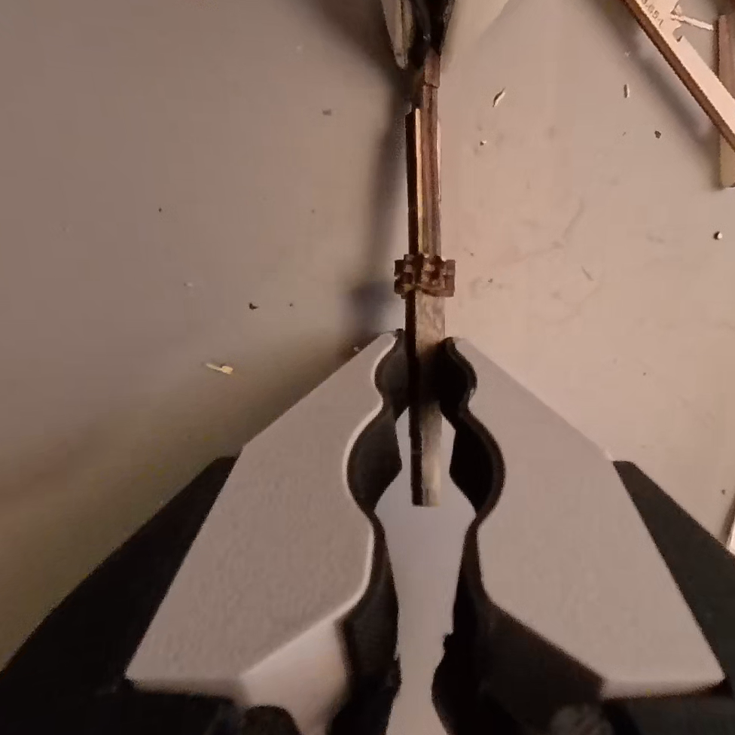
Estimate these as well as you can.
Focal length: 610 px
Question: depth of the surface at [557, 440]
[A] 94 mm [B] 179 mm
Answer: [A]

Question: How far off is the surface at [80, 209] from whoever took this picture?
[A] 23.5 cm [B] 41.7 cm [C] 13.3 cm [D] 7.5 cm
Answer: [C]

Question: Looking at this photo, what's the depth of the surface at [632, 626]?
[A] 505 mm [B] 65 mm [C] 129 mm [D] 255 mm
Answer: [B]

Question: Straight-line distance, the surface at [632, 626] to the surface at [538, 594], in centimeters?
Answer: 1.1 cm

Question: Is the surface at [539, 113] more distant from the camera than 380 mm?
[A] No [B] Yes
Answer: [A]

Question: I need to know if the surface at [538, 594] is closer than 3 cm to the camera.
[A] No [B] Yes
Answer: [A]

